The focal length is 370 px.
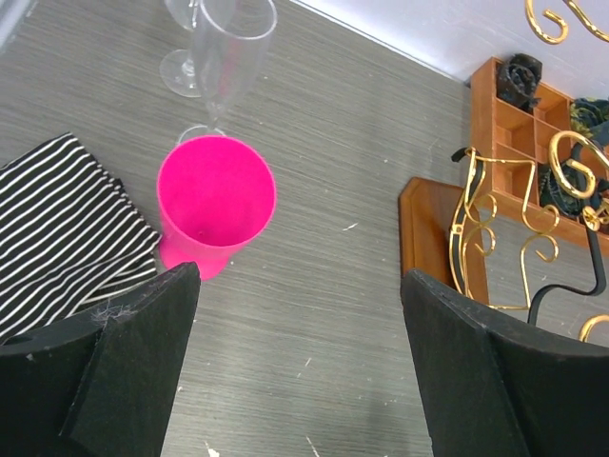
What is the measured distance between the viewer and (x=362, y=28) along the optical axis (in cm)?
59.8

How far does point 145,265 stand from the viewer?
14.56 inches

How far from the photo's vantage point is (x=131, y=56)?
0.443 meters

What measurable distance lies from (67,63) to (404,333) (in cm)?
50.5

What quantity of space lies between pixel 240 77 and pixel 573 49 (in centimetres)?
58.3

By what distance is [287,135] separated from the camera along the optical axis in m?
0.488

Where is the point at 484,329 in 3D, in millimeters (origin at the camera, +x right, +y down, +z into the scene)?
(41, 23, 84)

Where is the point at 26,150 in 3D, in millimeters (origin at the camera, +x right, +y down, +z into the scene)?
(-282, -80, 372)

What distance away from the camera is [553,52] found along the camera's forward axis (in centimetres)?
59.7

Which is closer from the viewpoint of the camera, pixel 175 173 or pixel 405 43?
pixel 175 173

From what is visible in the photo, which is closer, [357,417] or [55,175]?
[55,175]

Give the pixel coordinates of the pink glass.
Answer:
[218, 201]

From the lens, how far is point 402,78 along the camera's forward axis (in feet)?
1.963

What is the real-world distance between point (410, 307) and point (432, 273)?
14.82 inches

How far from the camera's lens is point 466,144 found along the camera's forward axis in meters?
0.606

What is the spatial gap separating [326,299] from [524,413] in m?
0.376

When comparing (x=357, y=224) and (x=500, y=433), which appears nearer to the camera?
(x=500, y=433)

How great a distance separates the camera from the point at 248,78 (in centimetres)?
30.1
